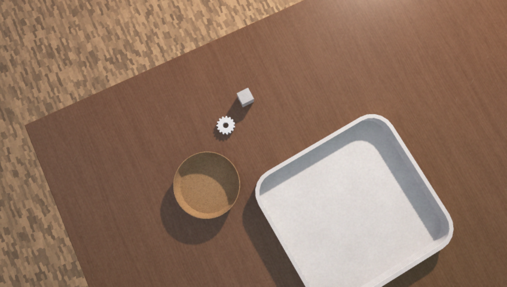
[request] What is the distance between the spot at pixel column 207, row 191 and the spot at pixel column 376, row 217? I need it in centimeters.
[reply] Roughly 31cm.
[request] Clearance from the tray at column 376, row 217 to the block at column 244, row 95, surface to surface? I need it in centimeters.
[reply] Roughly 12cm.
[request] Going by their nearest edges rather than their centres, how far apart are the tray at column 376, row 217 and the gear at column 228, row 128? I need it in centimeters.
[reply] Roughly 10cm.
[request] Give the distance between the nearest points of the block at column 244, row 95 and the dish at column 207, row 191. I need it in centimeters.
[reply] Roughly 10cm.
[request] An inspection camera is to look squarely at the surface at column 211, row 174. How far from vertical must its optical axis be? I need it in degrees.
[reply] Roughly 0 deg.
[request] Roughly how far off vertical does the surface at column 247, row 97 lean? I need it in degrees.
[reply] Roughly 89 deg.
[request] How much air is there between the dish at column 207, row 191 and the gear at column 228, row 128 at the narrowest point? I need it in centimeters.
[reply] Roughly 4cm.
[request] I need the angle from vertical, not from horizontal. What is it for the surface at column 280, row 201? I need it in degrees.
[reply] Roughly 90 deg.
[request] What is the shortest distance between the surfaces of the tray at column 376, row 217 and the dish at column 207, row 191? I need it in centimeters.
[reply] Roughly 3cm.
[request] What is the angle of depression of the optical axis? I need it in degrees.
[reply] Roughly 83 deg.
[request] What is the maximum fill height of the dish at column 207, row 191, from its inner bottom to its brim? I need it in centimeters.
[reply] Roughly 2cm.
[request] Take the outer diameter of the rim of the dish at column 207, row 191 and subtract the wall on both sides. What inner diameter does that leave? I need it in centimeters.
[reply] Roughly 11cm.
